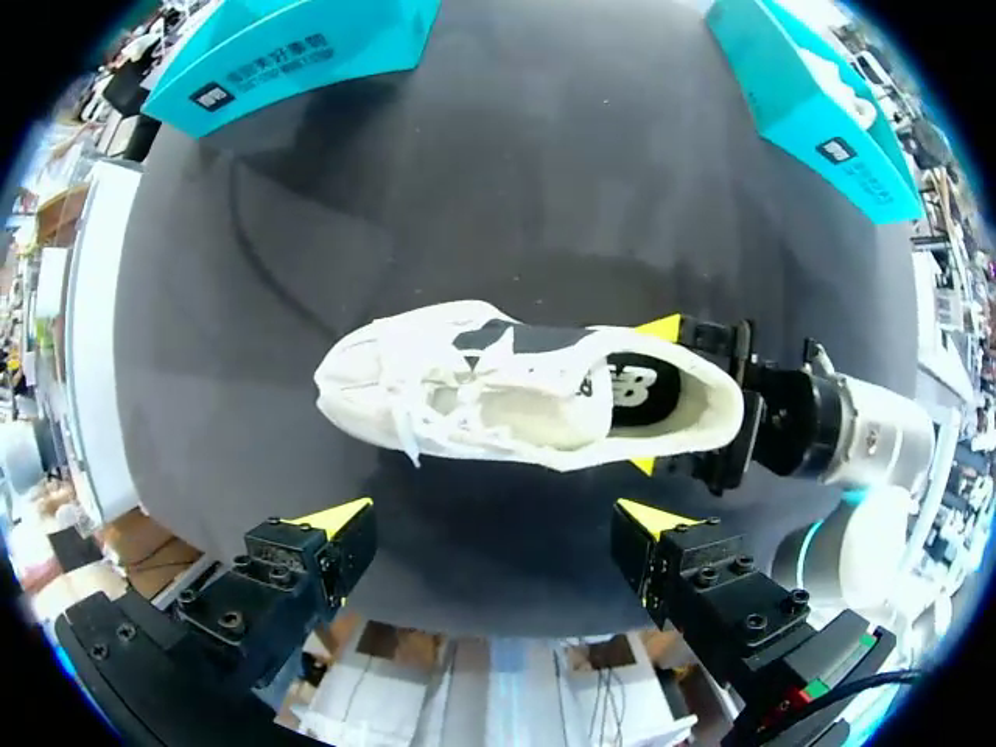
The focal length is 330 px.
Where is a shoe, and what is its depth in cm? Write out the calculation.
Position in the image: (455, 380)
Endpoints: (525, 461), (531, 326)
Apparent size = sqrt((531 - 525)^2 + (461 - 326)^2) = 135 px
Actual size: about 8.0 cm
Depth = focal length * actual size / apparent size = 330 * 8.0 / 135 = 19.6 cm
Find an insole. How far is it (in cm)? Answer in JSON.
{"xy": [645, 382], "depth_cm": 22.1}
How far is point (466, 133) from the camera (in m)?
0.238
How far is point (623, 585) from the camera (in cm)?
29.5
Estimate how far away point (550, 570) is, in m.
0.293
